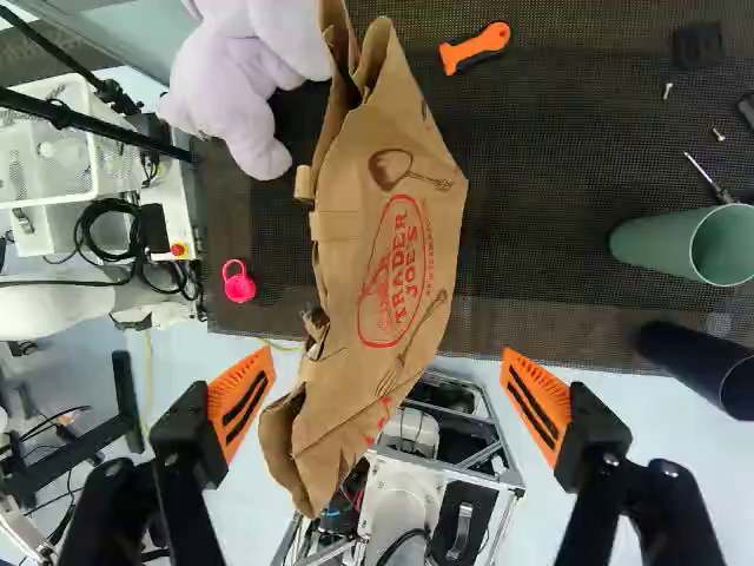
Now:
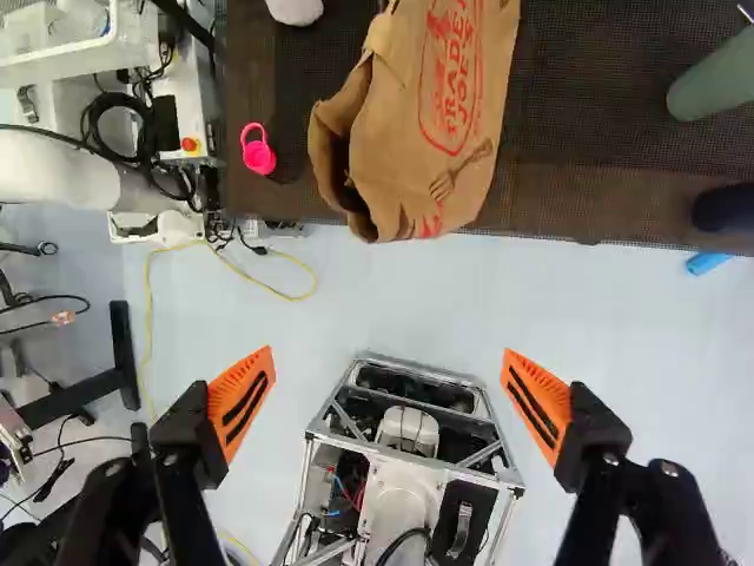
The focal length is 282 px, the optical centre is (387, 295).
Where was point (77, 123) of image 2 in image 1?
[70, 235]
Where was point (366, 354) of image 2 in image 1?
hidden
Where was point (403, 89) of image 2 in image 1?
[339, 363]
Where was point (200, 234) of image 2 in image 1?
[193, 315]
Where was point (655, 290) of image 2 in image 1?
hidden
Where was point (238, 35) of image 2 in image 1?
[215, 177]
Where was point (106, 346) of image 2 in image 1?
[110, 392]
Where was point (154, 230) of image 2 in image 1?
[150, 325]
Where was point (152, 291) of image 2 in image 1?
[152, 343]
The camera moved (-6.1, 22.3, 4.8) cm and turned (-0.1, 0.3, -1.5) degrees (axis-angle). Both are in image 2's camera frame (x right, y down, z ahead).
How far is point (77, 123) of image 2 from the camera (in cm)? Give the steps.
In image 1: (70, 235)
Lens distortion: too large to triangulate
Depth: about 60.2 cm
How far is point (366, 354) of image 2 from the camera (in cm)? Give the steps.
In image 1: hidden, so can't triangulate
Depth: about 127.2 cm
